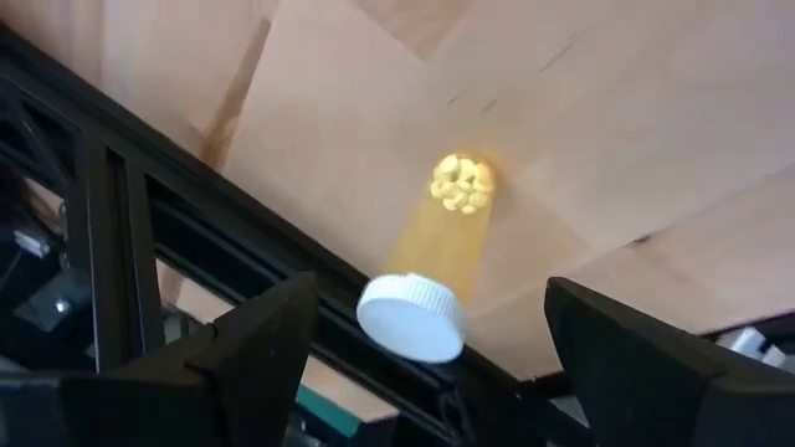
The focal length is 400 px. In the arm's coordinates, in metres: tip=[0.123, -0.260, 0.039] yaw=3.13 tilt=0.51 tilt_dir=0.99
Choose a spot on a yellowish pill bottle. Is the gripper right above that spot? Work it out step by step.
Yellowish pill bottle: at (434, 248)
Going straight down, the gripper lands at: (437, 296)
Error right in the picture: about -0.003 m
Error up in the picture: about 0.010 m
Picture right, in the arm's axes = (cos(yaw), sin(yaw)) = (cos(3.13), sin(3.13)) = (-1.000, 0.012)
Picture up, in the arm's axes = (-sin(yaw), cos(yaw)) = (-0.012, -1.000)
Move = error right * picture right + error up * picture up = -0.003 * (-1.000, 0.012) + 0.010 * (-0.012, -1.000) = (0.003, -0.010) m
Goal = tip + move = (0.123, -0.260) + (0.003, -0.010) = (0.126, -0.270) m
Length of the move = sqrt(0.003^2 + (-0.010)^2) = 0.010 m
Lined up (within 0.02 m)? 0.010 < 0.02, so yes
